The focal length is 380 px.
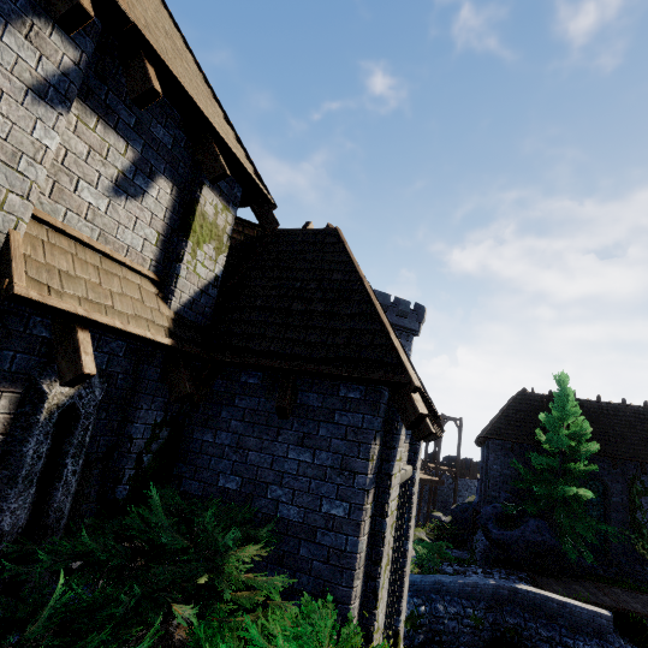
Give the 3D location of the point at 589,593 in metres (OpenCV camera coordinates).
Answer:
(11.28, 11.44, 15.99)

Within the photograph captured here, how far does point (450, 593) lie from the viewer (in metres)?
13.2

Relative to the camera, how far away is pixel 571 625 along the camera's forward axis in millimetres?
12824

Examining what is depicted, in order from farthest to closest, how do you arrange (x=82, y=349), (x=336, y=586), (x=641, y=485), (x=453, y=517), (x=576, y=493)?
1. (x=453, y=517)
2. (x=641, y=485)
3. (x=576, y=493)
4. (x=336, y=586)
5. (x=82, y=349)

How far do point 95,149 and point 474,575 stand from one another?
64.0 feet

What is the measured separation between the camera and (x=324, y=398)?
211 inches

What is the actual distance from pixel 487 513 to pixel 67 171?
22.0 m

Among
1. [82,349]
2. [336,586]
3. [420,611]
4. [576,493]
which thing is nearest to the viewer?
[82,349]

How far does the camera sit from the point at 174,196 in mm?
5513

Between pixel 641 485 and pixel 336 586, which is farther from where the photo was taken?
pixel 641 485

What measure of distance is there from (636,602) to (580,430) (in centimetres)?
713

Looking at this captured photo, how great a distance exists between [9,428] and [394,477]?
183 inches

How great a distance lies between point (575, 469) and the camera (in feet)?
63.2

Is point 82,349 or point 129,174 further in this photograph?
point 129,174

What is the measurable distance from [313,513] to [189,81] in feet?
20.2

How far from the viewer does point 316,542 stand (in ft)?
16.0

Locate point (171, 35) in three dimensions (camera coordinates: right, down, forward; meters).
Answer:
(-2.28, -4.31, 5.84)

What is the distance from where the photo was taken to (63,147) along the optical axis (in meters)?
4.01

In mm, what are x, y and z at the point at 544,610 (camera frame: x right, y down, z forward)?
(7750, 10081, 13284)

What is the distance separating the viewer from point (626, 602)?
51.0 ft

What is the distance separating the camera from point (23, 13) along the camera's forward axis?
3407mm

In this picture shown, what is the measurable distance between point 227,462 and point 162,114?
15.9ft
